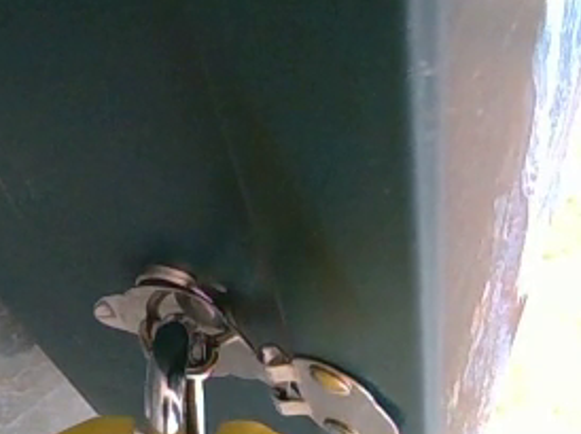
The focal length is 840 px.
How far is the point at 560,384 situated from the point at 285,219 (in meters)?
0.650

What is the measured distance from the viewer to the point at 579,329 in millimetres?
695

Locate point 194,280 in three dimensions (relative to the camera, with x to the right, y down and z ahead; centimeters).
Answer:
(-1.1, 0.7, 9.6)

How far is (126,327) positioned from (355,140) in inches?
2.40

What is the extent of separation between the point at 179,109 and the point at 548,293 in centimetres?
67.7

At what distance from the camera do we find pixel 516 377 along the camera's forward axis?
2.264 ft

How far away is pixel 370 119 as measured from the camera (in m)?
0.063

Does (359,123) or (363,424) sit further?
(363,424)

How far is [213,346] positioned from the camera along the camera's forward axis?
0.329 feet

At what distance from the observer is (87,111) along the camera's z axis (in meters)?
0.079

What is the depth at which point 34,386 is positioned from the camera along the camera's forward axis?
182 mm

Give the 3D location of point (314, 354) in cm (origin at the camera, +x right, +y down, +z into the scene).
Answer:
(0.2, 1.5, 9.7)

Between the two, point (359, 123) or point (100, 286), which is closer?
point (359, 123)

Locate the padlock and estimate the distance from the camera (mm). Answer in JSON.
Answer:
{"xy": [166, 384], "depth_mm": 89}

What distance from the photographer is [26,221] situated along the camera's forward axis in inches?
4.27

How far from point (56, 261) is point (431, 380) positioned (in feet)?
0.174

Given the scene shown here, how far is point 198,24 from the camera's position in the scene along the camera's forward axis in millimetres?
62
